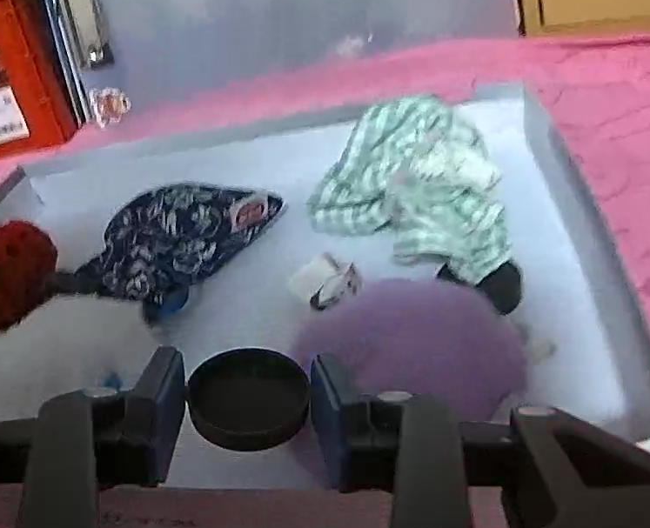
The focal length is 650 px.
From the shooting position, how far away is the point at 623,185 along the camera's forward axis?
28.6cm

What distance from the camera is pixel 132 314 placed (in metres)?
0.221

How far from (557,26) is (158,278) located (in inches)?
14.01

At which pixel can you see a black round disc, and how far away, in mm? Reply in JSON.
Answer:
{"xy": [247, 384], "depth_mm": 140}

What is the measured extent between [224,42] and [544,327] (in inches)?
12.94

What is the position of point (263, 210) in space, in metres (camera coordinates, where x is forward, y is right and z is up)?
(0.300, -0.029, 0.025)

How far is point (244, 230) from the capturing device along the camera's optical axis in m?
0.295

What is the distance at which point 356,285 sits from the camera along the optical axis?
241mm

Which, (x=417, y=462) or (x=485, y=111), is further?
(x=485, y=111)

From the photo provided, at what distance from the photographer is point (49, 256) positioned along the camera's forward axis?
0.280 metres

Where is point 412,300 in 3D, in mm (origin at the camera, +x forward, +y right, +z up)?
(196, 26, -11)

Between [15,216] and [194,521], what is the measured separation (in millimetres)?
256

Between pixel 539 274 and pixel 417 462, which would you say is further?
pixel 539 274

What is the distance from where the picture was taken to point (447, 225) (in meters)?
0.231

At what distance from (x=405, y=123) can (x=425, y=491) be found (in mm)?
209

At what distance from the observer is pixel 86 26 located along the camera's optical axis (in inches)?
16.68

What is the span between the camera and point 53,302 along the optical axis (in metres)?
0.230

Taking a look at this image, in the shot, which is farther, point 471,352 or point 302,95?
point 302,95
